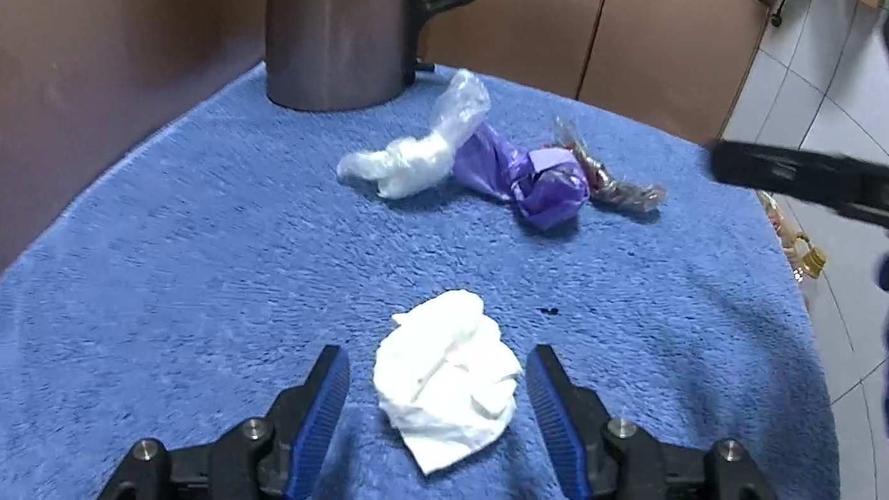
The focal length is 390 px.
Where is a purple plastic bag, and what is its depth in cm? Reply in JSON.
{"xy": [547, 185], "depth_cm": 21.9}
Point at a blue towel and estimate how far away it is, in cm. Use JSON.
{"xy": [195, 282], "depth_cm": 18.3}
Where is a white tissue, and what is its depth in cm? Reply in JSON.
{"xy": [445, 374], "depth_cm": 14.1}
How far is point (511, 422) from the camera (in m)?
0.15
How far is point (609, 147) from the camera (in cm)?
33.6
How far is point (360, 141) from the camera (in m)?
0.29
